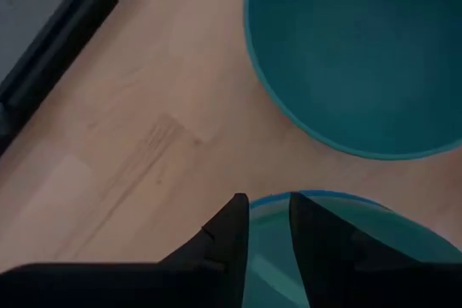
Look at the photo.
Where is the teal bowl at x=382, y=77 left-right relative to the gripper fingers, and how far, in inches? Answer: Right by 3.3in.
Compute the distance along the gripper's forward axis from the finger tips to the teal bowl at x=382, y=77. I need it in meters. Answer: ~0.105m.
